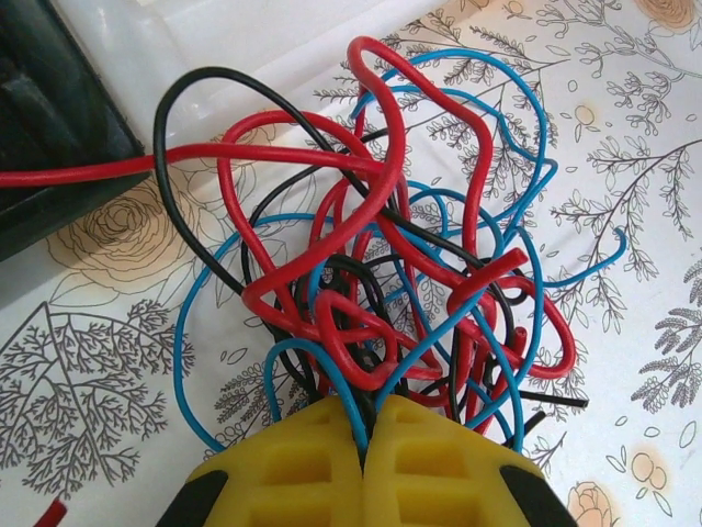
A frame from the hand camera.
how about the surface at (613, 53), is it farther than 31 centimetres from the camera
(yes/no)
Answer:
no
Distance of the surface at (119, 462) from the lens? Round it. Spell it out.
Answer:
ten centimetres
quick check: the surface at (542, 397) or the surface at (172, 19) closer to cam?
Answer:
the surface at (172, 19)
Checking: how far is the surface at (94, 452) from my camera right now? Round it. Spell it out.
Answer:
ten centimetres
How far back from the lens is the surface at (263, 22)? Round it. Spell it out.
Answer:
ten centimetres
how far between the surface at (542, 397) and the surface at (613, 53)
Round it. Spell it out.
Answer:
sixteen centimetres
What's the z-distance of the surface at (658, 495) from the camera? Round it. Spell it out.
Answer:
thirteen centimetres
